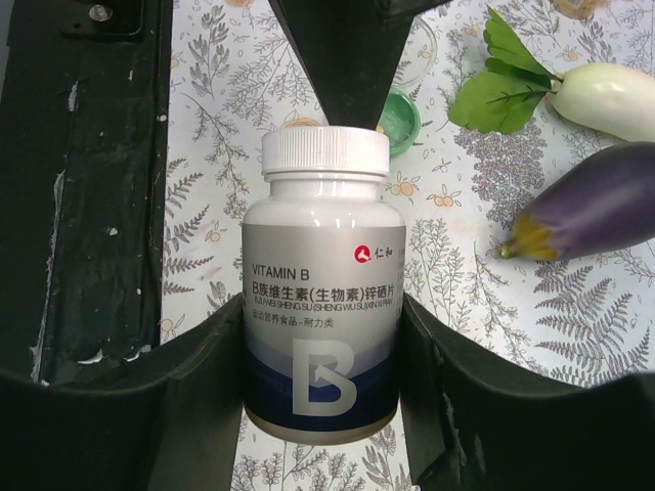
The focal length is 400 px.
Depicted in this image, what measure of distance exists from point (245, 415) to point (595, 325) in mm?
277

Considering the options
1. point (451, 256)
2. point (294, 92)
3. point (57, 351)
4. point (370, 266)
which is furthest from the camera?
point (294, 92)

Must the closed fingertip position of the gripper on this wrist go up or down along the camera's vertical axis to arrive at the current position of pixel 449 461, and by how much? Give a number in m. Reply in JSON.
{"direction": "down", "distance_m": 0.025}

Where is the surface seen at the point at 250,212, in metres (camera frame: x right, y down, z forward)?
(-0.023, -0.011, 0.117)

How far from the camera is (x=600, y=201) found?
0.931ft

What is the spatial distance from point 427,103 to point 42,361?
0.369 m

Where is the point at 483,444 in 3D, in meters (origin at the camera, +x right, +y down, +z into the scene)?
(0.025, 0.031, 0.064)

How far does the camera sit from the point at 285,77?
0.366 meters

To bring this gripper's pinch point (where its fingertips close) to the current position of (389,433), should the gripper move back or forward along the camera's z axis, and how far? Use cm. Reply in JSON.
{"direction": "forward", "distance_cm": 12.4}

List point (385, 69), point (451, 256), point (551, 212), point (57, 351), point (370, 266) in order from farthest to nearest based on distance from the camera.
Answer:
point (451, 256), point (551, 212), point (57, 351), point (385, 69), point (370, 266)

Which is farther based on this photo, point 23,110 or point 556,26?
point 556,26

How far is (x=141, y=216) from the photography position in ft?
1.013

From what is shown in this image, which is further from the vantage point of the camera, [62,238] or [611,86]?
[611,86]

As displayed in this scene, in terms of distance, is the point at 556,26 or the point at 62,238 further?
the point at 556,26

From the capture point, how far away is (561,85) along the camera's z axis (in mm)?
361

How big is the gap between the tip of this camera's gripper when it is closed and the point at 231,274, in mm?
164

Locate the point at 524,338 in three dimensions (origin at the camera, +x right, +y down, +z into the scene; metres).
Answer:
(0.151, 0.068, 0.307)

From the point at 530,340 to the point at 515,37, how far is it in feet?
0.890

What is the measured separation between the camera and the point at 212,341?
9.7 centimetres

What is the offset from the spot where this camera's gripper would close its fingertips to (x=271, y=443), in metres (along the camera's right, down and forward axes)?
(-0.036, 0.108, 0.113)

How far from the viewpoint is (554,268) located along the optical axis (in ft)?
1.082

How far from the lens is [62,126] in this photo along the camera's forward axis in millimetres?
325

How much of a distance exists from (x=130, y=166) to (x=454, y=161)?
274 mm

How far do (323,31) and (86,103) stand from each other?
0.287 metres

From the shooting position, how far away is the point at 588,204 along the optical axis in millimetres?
285

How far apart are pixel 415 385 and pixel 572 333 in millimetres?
261

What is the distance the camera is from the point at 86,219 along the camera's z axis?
30.2cm
